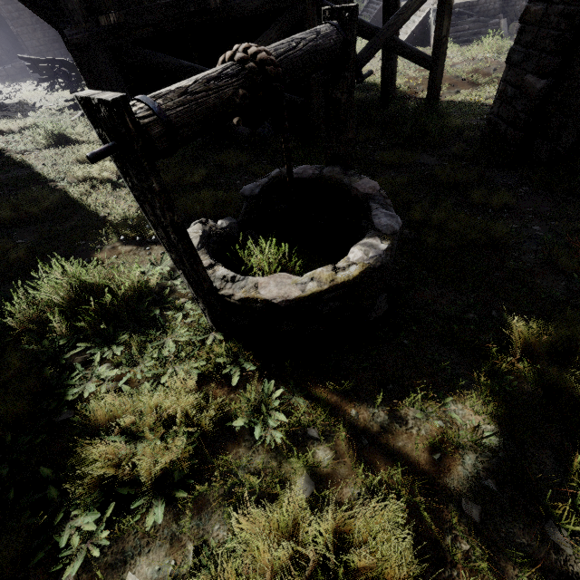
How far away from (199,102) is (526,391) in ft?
9.36

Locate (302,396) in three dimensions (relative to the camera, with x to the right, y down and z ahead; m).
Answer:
(0.09, 0.77, 2.10)

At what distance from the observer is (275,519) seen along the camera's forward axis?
138 cm

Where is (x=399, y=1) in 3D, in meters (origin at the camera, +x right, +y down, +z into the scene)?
(3.59, -9.49, 9.54)

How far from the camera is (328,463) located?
1.68m

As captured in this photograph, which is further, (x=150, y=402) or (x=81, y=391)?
(x=81, y=391)

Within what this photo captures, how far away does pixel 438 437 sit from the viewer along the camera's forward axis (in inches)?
73.0

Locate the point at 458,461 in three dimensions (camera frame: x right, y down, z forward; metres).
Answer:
(1.01, 1.03, 1.74)

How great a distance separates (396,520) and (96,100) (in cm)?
228

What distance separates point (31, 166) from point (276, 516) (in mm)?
8378

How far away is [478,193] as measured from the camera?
523 centimetres

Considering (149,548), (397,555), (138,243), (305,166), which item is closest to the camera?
(397,555)

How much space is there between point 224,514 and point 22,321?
93.8 inches

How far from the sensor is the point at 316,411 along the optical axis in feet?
6.57

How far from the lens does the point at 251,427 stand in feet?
6.27

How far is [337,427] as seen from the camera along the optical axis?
1832 mm

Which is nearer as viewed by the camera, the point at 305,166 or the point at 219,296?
the point at 219,296

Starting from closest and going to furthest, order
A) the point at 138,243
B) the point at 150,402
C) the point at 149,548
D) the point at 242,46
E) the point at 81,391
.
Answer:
the point at 149,548
the point at 242,46
the point at 150,402
the point at 81,391
the point at 138,243

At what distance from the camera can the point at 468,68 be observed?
1352cm

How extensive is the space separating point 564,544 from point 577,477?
38cm

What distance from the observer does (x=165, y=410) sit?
6.25 ft

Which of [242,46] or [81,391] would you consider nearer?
[242,46]

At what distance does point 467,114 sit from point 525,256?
898 cm
